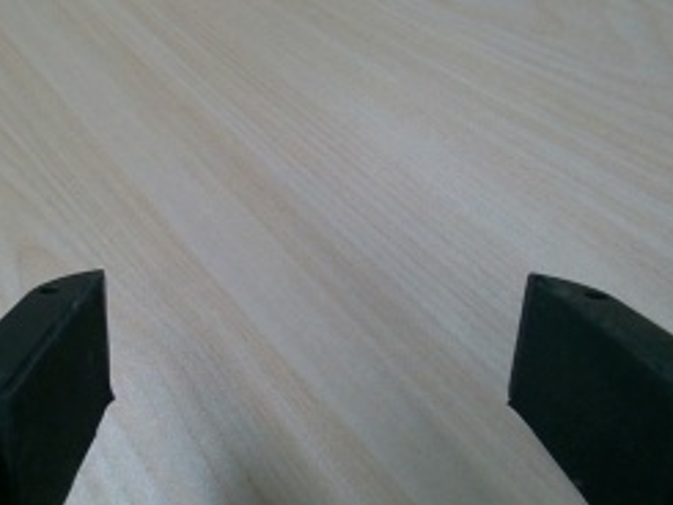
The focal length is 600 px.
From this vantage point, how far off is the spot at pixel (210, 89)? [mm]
189mm

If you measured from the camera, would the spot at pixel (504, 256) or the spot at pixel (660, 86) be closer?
The spot at pixel (504, 256)

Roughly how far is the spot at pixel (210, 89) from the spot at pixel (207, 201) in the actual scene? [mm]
46mm

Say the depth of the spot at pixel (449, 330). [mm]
138mm

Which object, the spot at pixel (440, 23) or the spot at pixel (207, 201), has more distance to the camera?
The spot at pixel (440, 23)

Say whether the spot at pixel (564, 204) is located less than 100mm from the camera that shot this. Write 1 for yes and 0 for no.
0

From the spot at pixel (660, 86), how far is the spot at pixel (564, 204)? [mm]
48mm

